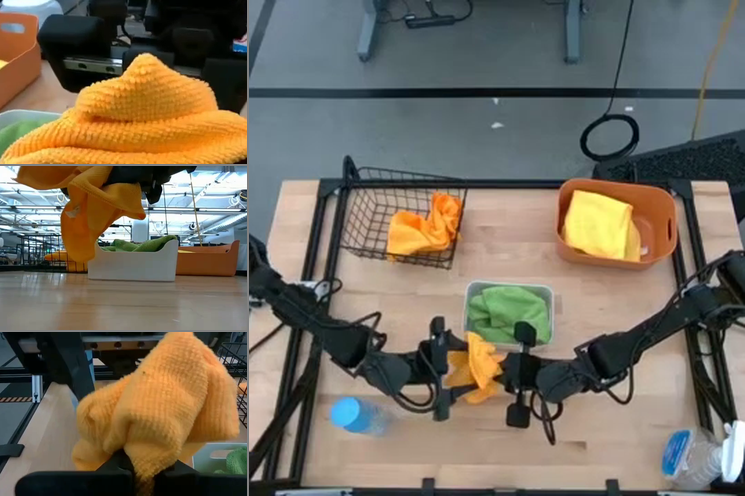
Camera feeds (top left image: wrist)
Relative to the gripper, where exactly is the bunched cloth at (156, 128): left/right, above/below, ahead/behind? left by 3 millimetres, up by 23 millimetres, back by 21 millimetres
